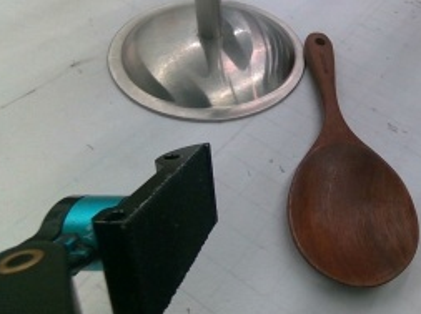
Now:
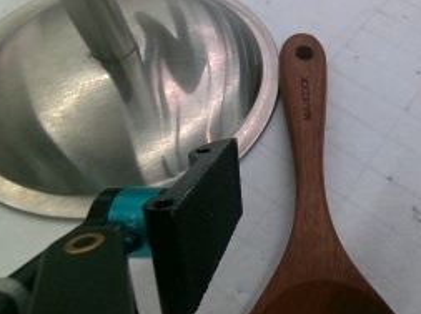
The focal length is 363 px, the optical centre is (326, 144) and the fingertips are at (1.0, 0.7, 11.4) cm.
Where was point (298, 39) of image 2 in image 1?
[315, 35]
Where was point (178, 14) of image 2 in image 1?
[236, 21]
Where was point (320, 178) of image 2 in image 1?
[336, 102]
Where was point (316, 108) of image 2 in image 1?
[330, 68]
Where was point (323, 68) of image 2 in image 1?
[331, 51]
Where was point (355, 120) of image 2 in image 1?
[351, 80]
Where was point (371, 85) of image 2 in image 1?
[360, 63]
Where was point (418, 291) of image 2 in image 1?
[394, 160]
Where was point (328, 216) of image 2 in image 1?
[342, 119]
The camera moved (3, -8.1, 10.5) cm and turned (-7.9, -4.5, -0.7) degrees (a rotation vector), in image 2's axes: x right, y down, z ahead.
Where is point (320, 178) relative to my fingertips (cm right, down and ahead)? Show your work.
Match in image 1: (336, 102)
Lens distortion: small
Corrected for the turn = (336, 102) rotated by (7.9, 4.5, 0.7) degrees = (366, 50)
Parallax in y = 50 - 178 = -128 px
Pixels from centre = 50 - 144 = -94 px
Depth = (focal length * move down - pixels from centre * move ahead) / parallax = (363 * (-8.1) - (-94) * 10.5) / (-128) = (-2940.3 - (-987)) / (-128) = -1953.3 / (-128) = 15.3 cm
Right of the camera = (x - centre x) * depth / focal length = (320 - 326) * 15.3 / 363 = -0.3 cm
Down from the camera = (y - centre y) * depth / focal length = (178 - 144) * 15.3 / 363 = 1.4 cm
From the fingertips = (right, down, depth) - fingertips = (-0.3, 1.4, 15.3) - (1.0, 0.7, 11.4) = (-1.3, 0.7, 3.9) cm
Between the fingers? no
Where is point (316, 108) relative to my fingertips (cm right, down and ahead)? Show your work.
Match in image 1: (330, 68)
Lens distortion: small
Corrected for the turn = (330, 68) rotated by (7.9, 4.5, 0.7) degrees = (361, 14)
Parallax in y = 14 - 108 = -94 px
Pixels from centre = 14 - 144 = -130 px
Depth = (focal length * move down - pixels from centre * move ahead) / parallax = (363 * (-8.1) - (-130) * 10.5) / (-94) = (-2940.3 - (-1365)) / (-94) = -1575.3 / (-94) = 16.8 cm
Right of the camera = (x - centre x) * depth / focal length = (316 - 326) * 16.8 / 363 = -0.5 cm
Down from the camera = (y - centre y) * depth / focal length = (108 - 144) * 16.8 / 363 = -1.7 cm
From the fingertips = (right, down, depth) - fingertips = (-0.5, -1.7, 16.8) - (1.0, 0.7, 11.4) = (-1.5, -2.4, 5.4) cm
Between the fingers? no
